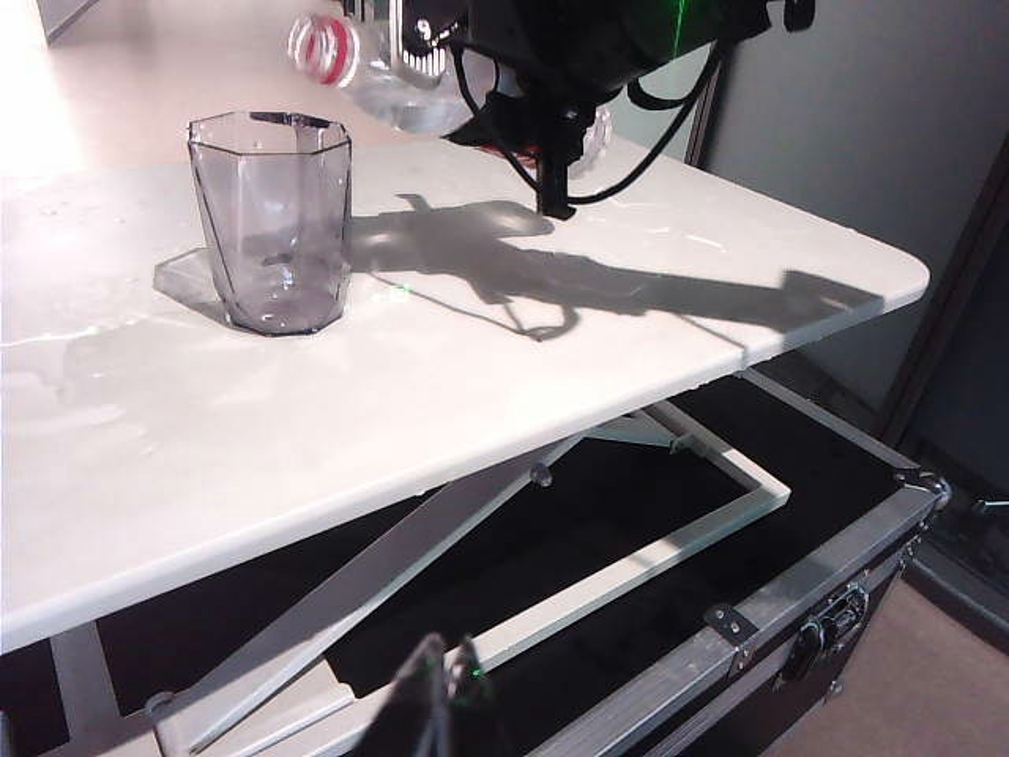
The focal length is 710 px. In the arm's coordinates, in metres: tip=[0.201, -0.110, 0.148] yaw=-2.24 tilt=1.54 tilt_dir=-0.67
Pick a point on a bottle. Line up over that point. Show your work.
Bottle: at (380, 71)
Where the gripper would land: below the image
Offset right in the image ≈ -0.071 m
Offset up in the image ≈ 0.353 m
Image right, in the arm's axes = (cos(yaw), sin(yaw)) = (cos(-2.24), sin(-2.24)) = (-0.620, -0.784)
Image up, in the arm's axes = (-sin(yaw), cos(yaw)) = (0.784, -0.620)
Move = offset right · image right + offset up · image up = -0.071 · (-0.620, -0.784) + 0.353 · (0.784, -0.620) = (0.321, -0.163) m
New position = tip + move = (0.201, -0.110) + (0.321, -0.163) = (0.522, -0.273) m
Length of the move = √(0.321² + (-0.163)²) = 0.360 m
Already lined up (within 0.02 m)? 0.360 ≥ 0.02, so no
